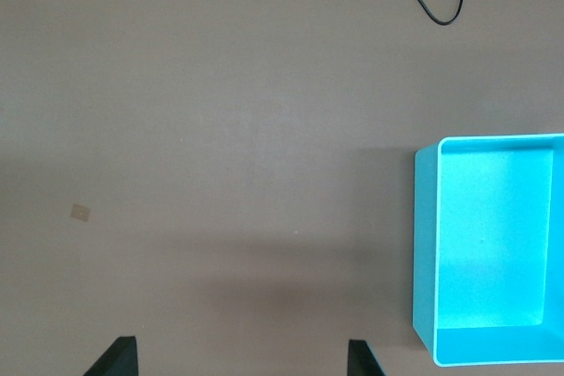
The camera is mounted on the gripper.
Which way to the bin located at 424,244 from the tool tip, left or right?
Should be right.
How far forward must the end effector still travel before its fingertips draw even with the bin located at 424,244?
That'd be 372 mm.
